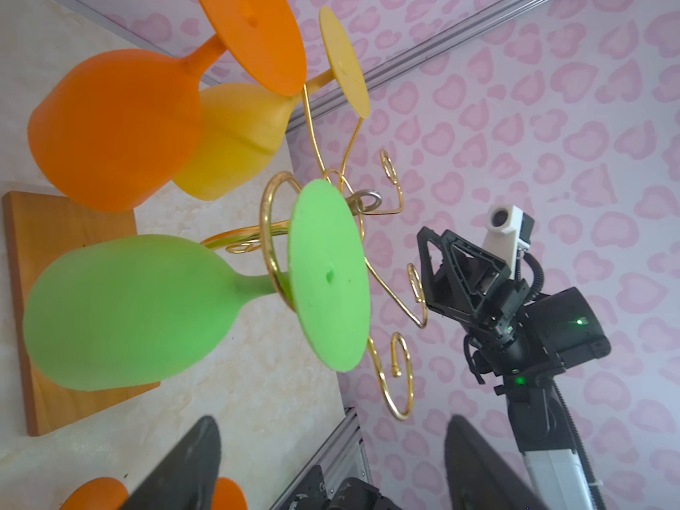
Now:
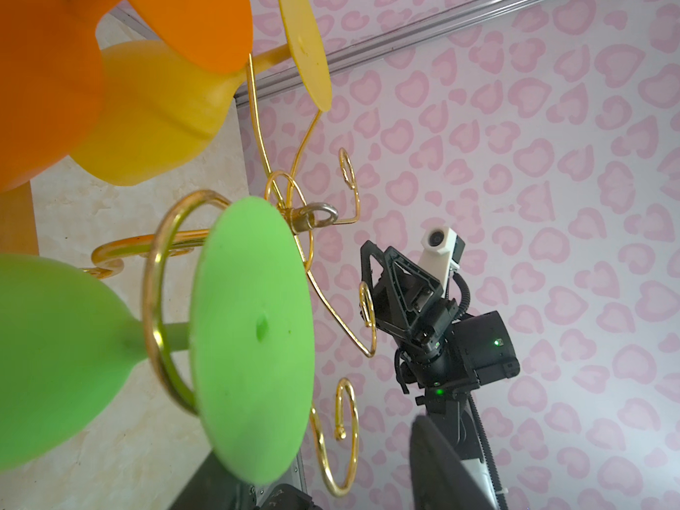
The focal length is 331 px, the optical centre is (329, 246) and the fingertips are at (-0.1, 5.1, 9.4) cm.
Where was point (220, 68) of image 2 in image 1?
[285, 92]
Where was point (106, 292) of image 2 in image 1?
[217, 257]
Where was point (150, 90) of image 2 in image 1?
[228, 121]
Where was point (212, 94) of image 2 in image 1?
[274, 117]
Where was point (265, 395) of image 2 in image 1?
[335, 318]
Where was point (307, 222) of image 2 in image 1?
[357, 207]
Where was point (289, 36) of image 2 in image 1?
[332, 61]
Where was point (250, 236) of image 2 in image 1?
[320, 206]
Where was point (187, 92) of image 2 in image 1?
[255, 120]
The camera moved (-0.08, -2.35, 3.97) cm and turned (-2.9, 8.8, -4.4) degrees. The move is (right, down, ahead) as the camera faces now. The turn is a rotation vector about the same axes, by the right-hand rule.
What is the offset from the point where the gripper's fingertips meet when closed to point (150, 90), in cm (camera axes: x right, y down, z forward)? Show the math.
In image 1: (228, 121)
Lens distortion: small
Corrected for the turn = (228, 121) rotated by (2.9, -8.8, 4.4) degrees = (178, 83)
Parallax in x = 178 − 150 = 28 px
Pixels from centre = 178 − 329 = -151 px
Depth = (focal length × move right − pixels from centre × move ahead) ÷ parallax = (331 × (-0.08) − (-151) × 3.97) ÷ 28 = (-26.48 − (-599.47)) ÷ 28 = 572.99 ÷ 28 = 20.5 cm
Right of the camera ≈ -11.1 cm
Down from the camera ≈ -9.0 cm
Offset = (right, down, depth) − fingertips = (-11.1, -9.0, 20.5) − (-0.1, 5.1, 9.4) = (-11.0, -14.1, 11.1) cm
Between the fingers? no
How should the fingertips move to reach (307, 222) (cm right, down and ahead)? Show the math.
In image 1: (357, 207)
Lens distortion: small
Corrected for the turn = (357, 207) rotated by (2.9, -8.8, 4.4) degrees = (310, 190)
Parallax in y = 190 − 222 = -32 px
Pixels from centre = 190 − 246 = -56 px
Depth = (focal length × move down − pixels from centre × move ahead) ÷ parallax = (331 × (-2.35) − (-56) × 3.97) ÷ (-32) = (-777.85 − (-222.32)) ÷ (-32) = -555.53 ÷ (-32) = 17.4 cm
Right of the camera = (x − centre x) × depth ÷ focal length = (307 − 329) × 17.4 ÷ 331 = -1.2 cm
Down from the camera = (y − centre y) × depth ÷ focal length = (222 − 246) × 17.4 ÷ 331 = -1.3 cm
Offset = (right, down, depth) − fingertips = (-1.2, -1.3, 17.4) − (-0.1, 5.1, 9.4) = (-1.1, -6.4, 8.0) cm
Between the fingers? no
